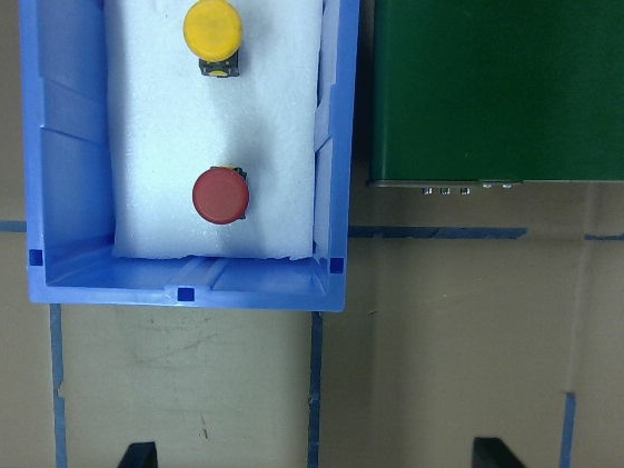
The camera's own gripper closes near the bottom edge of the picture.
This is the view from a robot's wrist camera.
Work out where to send the fingers, relative to themselves, to reach the yellow button at x=211, y=29.
left by 2.0in, up by 7.5in, forward by 7.6in

What's the distance to the red button at x=220, y=195 from the camera position?
approximately 13.5in

What's the sideways correction so the jaws line up with the red button at x=220, y=195?
left by 1.9in

